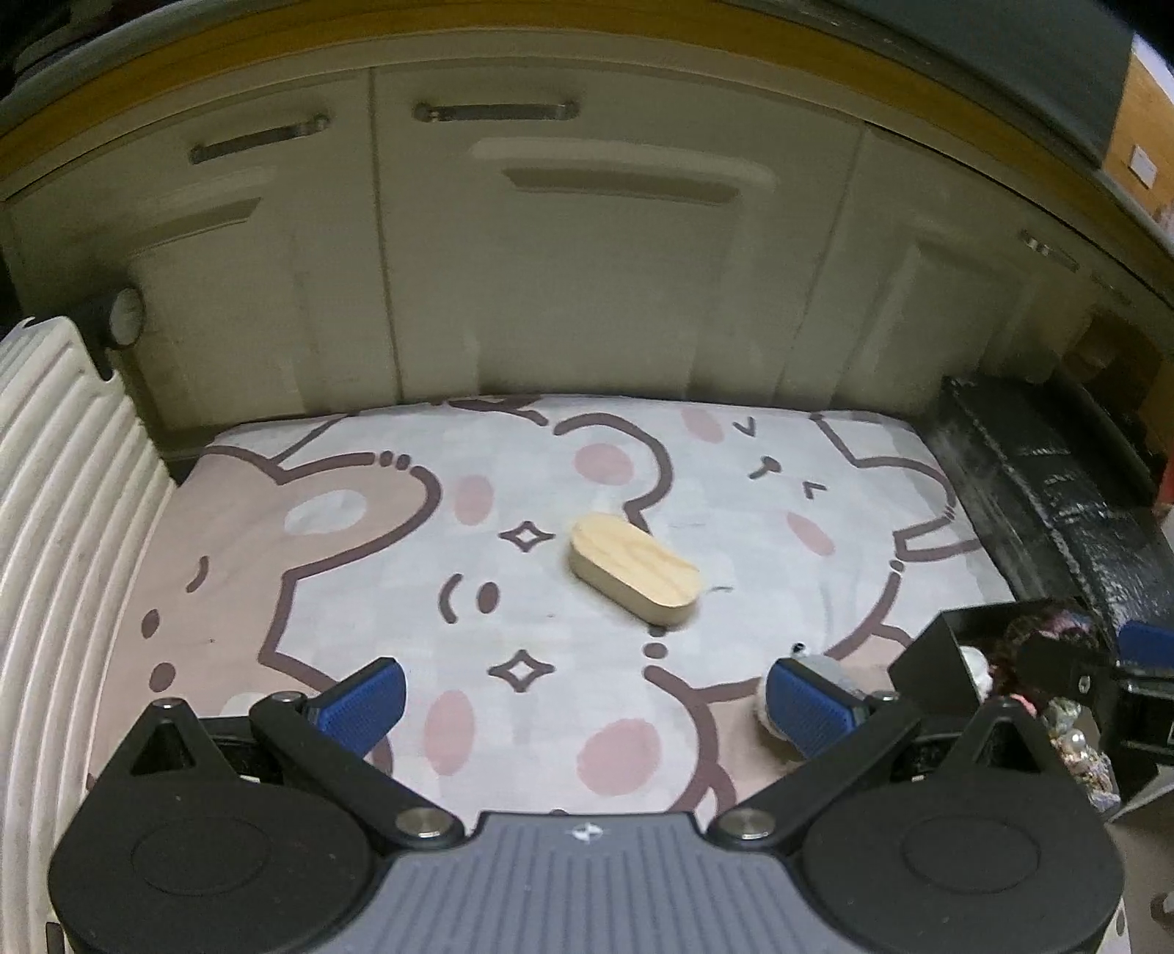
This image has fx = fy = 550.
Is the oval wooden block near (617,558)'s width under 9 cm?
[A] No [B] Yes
[B] Yes
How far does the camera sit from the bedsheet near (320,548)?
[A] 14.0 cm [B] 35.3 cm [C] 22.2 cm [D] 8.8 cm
[B] 35.3 cm
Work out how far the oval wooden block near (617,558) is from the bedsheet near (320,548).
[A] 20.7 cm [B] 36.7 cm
[A] 20.7 cm
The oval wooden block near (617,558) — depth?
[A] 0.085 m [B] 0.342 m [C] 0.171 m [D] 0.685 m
[B] 0.342 m
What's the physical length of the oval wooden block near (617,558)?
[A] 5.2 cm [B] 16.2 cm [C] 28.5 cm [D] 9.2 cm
[D] 9.2 cm
